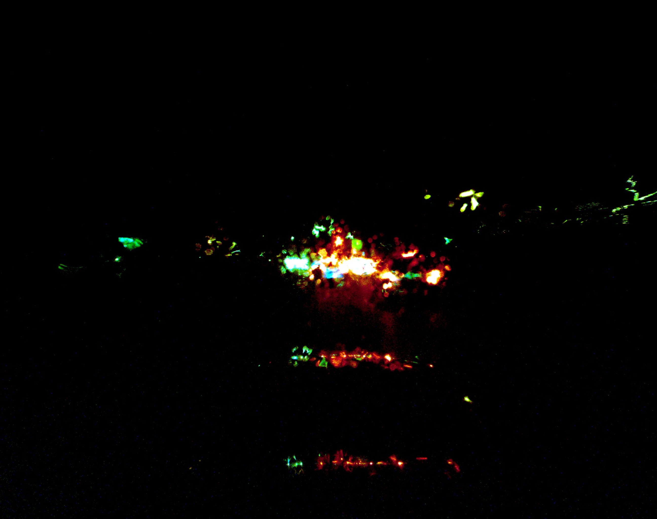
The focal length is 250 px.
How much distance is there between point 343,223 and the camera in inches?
2426

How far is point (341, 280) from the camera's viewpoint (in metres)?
14.5

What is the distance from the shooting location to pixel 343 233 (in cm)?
6190

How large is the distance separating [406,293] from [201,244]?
164ft

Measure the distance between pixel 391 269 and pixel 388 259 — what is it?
35cm

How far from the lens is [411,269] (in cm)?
815

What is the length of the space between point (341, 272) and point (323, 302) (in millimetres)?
6043

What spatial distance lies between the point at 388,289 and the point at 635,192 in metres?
22.1

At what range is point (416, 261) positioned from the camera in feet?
26.6

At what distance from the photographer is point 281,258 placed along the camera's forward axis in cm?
5366

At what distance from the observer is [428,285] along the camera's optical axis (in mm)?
8007

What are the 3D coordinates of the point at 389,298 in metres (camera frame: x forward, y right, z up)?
(8.20, 1.88, -1.33)

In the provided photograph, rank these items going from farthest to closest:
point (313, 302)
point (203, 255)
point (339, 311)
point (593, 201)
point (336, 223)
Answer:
point (336, 223), point (203, 255), point (593, 201), point (313, 302), point (339, 311)

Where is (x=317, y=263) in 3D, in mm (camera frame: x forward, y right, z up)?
(27611, -1767, -561)

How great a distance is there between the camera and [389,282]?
8.18 metres

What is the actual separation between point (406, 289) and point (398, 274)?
517 mm

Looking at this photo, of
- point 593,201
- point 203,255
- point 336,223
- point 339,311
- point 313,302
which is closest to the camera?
point 339,311

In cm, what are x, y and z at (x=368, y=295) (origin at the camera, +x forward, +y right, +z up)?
(1014, 145, -153)

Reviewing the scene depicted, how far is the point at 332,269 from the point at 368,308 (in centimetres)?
696

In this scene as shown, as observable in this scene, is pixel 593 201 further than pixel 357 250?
No

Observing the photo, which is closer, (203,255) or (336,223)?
(203,255)

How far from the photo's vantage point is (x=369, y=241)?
202 ft
